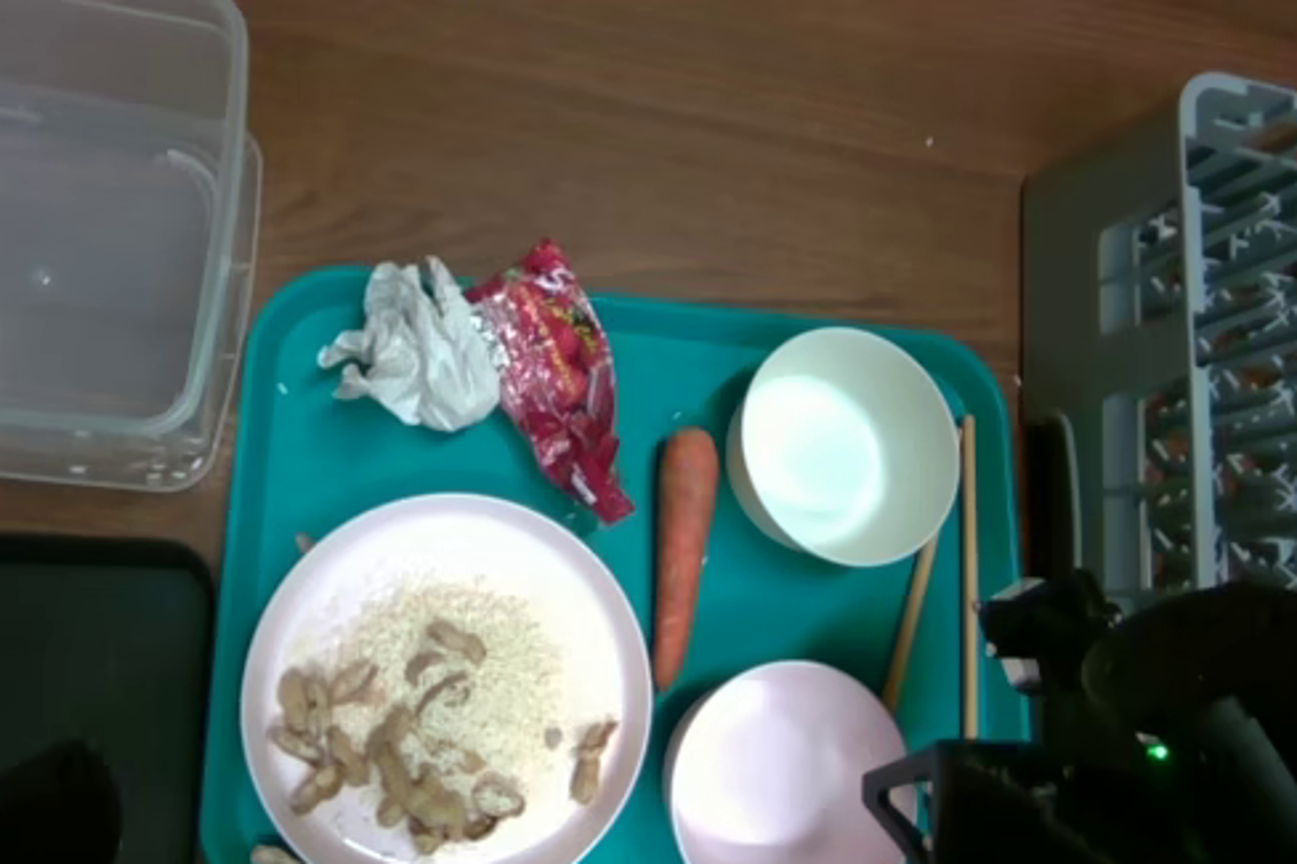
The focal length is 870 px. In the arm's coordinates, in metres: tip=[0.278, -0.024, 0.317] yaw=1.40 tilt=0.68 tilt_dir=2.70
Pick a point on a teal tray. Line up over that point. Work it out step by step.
Teal tray: at (330, 461)
Going straight down, the gripper lands at: (385, 683)
Gap right in the picture ≈ -0.030 m
Gap up in the picture ≈ 0.104 m
Picture right, in the arm's axes = (cos(yaw), sin(yaw)) = (cos(1.40), sin(1.40)) = (0.170, 0.985)
Picture up, in the arm's axes = (-sin(yaw), cos(yaw)) = (-0.985, 0.170)
Move = gap right · picture right + gap up · picture up = -0.030 · (0.170, 0.985) + 0.104 · (-0.985, 0.170) = (-0.108, -0.012) m
Target = tip + move = (0.278, -0.024) + (-0.108, -0.012) = (0.170, -0.036) m
Length of the move = √((-0.108)² + (-0.012)²) = 0.109 m
Already lined up (within 0.02 m)? 0.109 ≥ 0.02, so no
